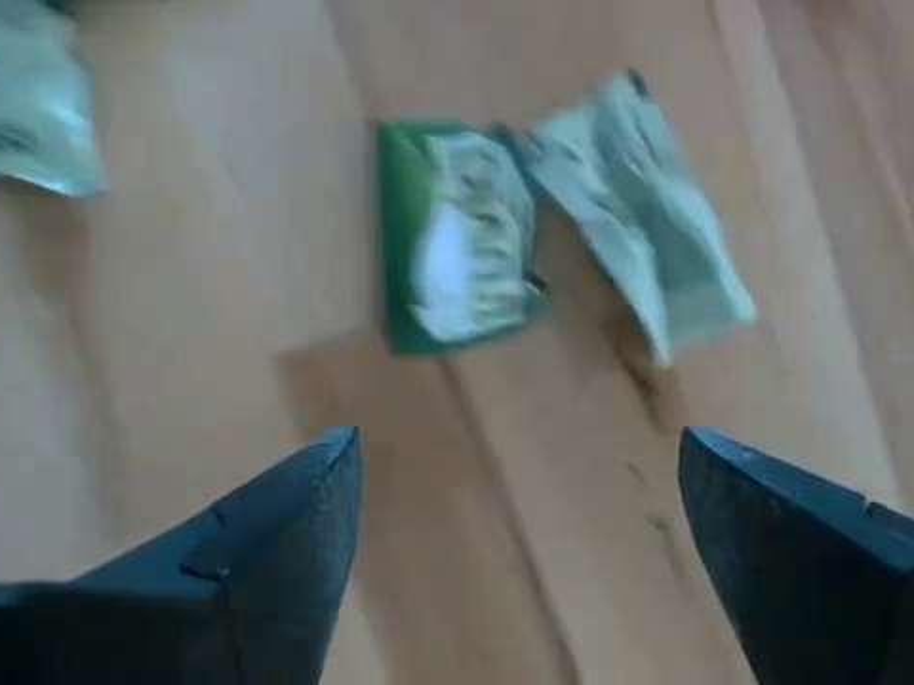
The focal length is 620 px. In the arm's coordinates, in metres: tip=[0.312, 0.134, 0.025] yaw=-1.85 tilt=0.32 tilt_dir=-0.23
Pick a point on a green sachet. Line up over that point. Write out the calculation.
Green sachet: at (457, 208)
Where the gripper would land: (517, 418)
Gap right in the picture ≈ -0.014 m
Gap up in the picture ≈ 0.048 m
Picture right, in the arm's axes = (cos(yaw), sin(yaw)) = (cos(-1.85), sin(-1.85)) = (-0.276, -0.961)
Picture up, in the arm's axes = (-sin(yaw), cos(yaw)) = (0.961, -0.276)
Move = gap right × picture right + gap up × picture up = -0.014 × (-0.276, -0.961) + 0.048 × (0.961, -0.276) = (0.050, 0.000) m
New position = tip + move = (0.312, 0.134) + (0.050, 0.000) = (0.362, 0.134) m
Length of the move = √(0.050² + 0.000²) = 0.050 m
Lined up already (within 0.02 m)? 0.050 ≥ 0.02, so no
